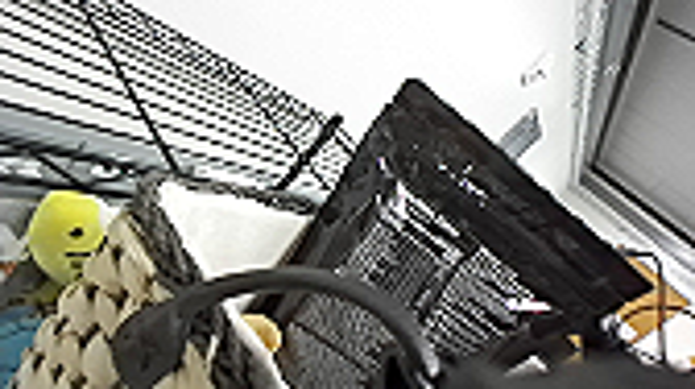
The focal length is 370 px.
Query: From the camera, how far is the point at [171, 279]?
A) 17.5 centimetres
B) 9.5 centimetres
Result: A)
